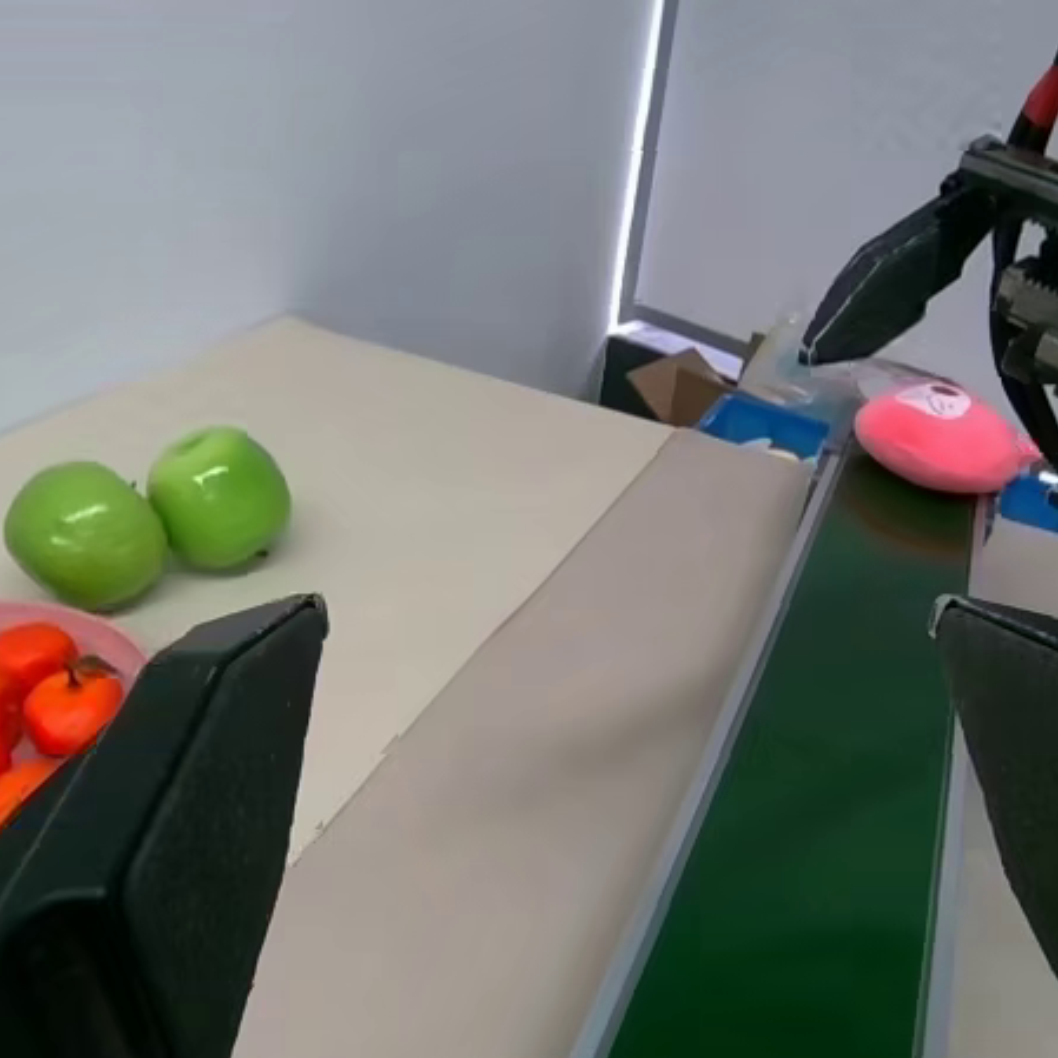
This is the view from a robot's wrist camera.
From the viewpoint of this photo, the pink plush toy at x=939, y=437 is 60 cm away.
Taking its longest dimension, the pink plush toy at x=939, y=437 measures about 10 cm.
